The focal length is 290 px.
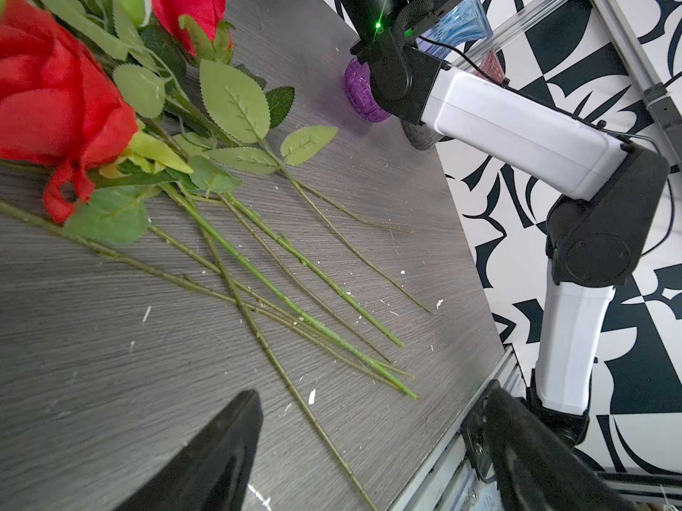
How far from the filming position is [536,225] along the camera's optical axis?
67.4cm

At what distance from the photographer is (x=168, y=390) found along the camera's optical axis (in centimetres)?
18.8

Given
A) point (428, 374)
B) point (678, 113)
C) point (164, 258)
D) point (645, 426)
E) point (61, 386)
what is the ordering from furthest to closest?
point (645, 426) > point (678, 113) > point (428, 374) > point (164, 258) > point (61, 386)

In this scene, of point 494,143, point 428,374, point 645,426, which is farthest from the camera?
point 645,426

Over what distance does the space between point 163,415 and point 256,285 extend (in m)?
0.100

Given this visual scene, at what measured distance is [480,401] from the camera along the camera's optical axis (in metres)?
0.472

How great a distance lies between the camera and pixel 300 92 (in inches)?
14.98

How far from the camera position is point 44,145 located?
0.459ft

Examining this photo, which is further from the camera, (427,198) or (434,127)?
(427,198)

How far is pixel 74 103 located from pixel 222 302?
135 millimetres

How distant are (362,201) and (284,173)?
6.00 inches

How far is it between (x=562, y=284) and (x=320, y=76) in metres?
0.420

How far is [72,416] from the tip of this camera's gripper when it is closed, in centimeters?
15.5

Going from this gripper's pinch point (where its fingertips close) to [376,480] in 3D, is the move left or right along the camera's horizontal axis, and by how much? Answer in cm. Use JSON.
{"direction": "right", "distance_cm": 2.6}

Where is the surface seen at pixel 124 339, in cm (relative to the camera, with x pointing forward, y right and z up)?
(18.0, -12.3, -4.5)

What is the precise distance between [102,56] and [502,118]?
0.307 metres

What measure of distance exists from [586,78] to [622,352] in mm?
592

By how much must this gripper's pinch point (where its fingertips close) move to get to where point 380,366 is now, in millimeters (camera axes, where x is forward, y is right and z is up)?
(214, 35, -63)

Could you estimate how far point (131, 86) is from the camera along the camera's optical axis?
0.179 meters

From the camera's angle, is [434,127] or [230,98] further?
[434,127]

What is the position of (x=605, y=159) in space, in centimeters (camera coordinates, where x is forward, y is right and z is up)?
(23.0, 23.7, 8.0)

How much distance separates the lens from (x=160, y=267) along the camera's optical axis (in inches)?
8.07

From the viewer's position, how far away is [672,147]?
0.493 metres

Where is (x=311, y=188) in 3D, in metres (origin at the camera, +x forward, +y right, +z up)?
(0.333, -0.031, 0.073)

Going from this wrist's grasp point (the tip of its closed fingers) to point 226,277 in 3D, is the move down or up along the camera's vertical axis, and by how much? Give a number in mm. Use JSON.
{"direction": "up", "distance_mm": 32}

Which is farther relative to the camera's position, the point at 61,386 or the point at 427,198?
the point at 427,198

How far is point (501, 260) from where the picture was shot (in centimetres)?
73.2
